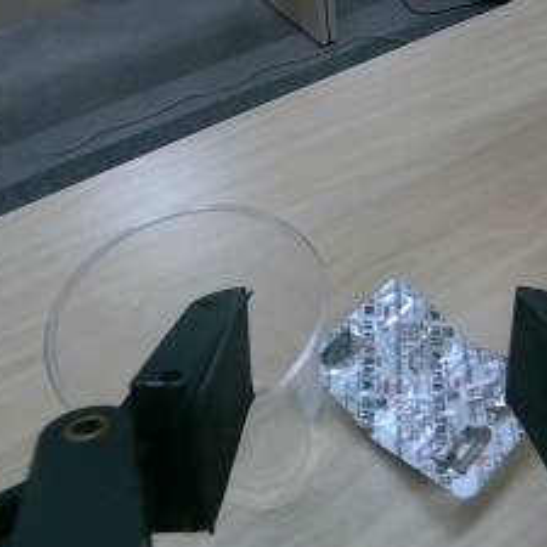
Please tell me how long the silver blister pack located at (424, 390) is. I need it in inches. about 3.1 inches
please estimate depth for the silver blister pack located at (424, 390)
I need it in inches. about 8.0 inches
